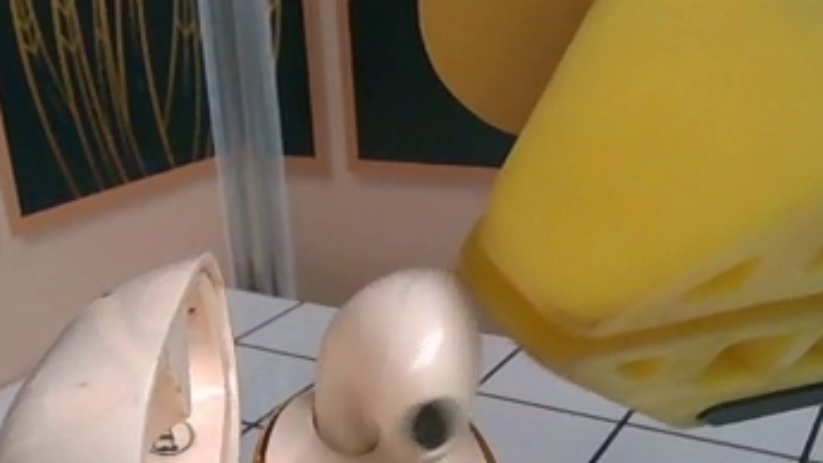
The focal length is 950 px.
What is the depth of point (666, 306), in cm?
7.8
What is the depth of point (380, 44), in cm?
73.9
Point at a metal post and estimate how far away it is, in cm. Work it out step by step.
Position in the image: (232, 13)
Edges: (201, 38), (270, 32)
Size in the image = √((270 - 201)² + (38 - 32)²) = 69 px
Actual size ≈ 5.8 cm
Distance from the camera = focal length × actual size / size in the image = 950 × 5.8 / 69 = 79.9 cm
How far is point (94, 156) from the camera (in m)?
0.705
